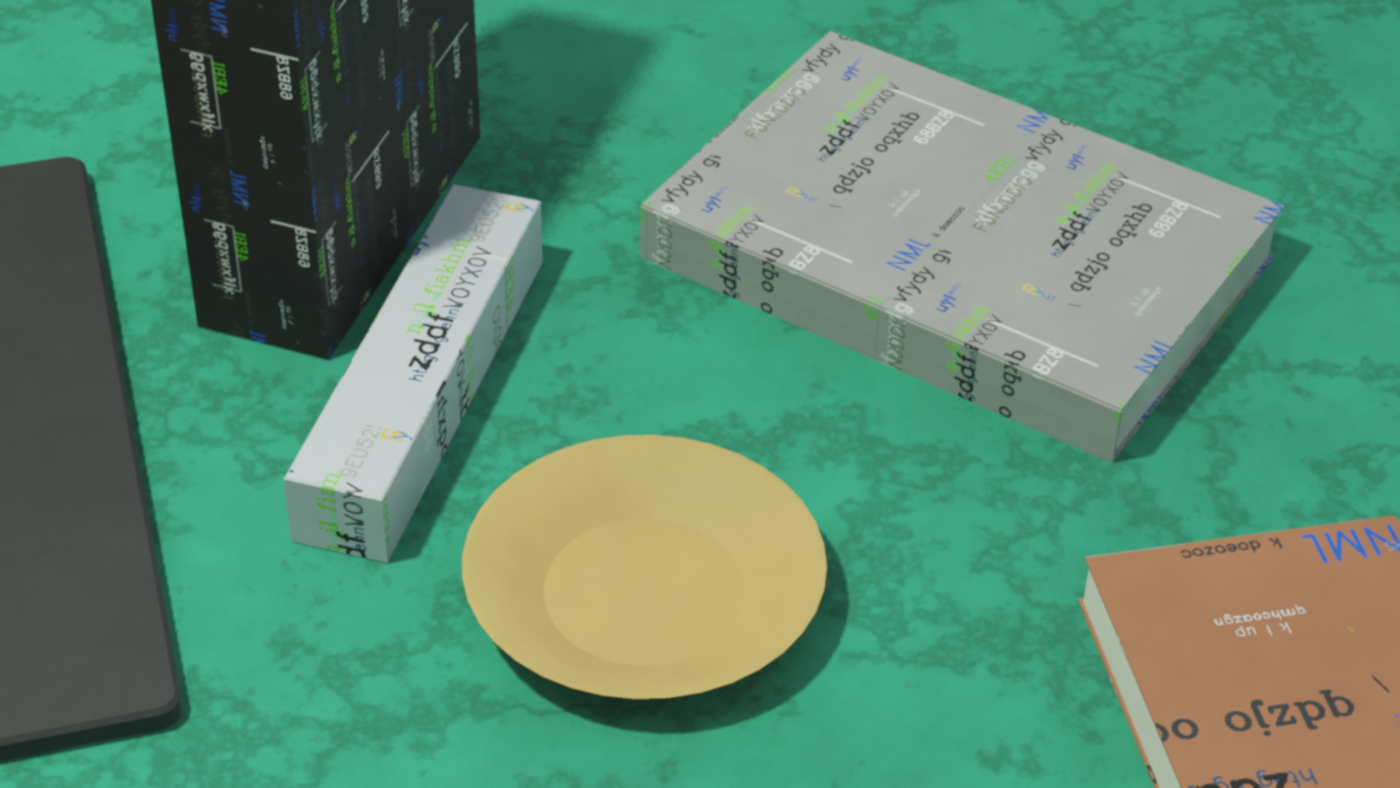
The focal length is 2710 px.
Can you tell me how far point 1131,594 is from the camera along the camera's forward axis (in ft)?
3.40

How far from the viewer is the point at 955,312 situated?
1150 millimetres

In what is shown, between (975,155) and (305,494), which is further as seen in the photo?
(975,155)

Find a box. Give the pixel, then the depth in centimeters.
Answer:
[414,375], 110.5 centimeters

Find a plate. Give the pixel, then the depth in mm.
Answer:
(644, 566), 1073 mm

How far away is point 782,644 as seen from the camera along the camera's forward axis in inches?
40.19

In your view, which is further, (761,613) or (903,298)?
(903,298)

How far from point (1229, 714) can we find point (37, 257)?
55.6 centimetres

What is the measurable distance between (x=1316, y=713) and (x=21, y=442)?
1.726 ft

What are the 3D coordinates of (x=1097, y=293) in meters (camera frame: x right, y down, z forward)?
(0.171, -0.043, 1.161)

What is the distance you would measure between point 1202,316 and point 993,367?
103mm

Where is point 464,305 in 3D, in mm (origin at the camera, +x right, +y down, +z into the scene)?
(-99, -37, 1138)

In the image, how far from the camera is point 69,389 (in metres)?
1.13

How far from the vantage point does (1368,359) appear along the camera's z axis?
117.8 cm

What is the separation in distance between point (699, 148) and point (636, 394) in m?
0.17

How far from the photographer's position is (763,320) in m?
1.19

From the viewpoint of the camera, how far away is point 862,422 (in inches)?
44.98

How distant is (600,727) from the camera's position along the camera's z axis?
1017 millimetres

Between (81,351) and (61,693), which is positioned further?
(81,351)
